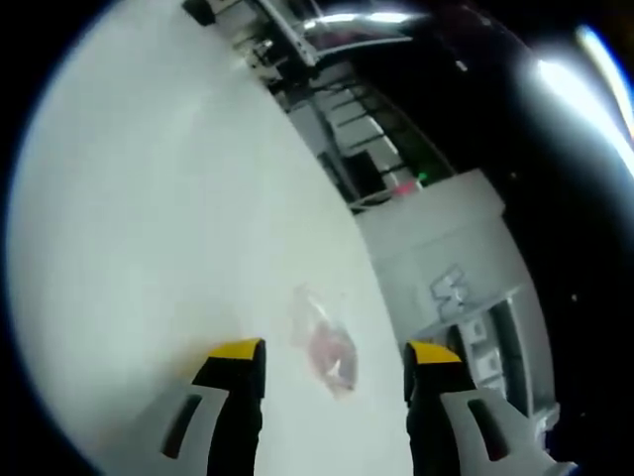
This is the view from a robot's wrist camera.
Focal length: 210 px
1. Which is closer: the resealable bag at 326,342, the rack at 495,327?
The resealable bag is nearer.
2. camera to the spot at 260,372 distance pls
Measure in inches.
That's 3 inches.
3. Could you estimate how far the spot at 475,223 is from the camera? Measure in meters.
Close to 2.28 meters.
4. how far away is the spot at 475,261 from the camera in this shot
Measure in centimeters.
I'd say 225 centimeters.
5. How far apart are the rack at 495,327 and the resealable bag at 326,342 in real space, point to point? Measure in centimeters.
approx 274 centimeters
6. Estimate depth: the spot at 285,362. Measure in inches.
The spot at 285,362 sits about 6 inches away.
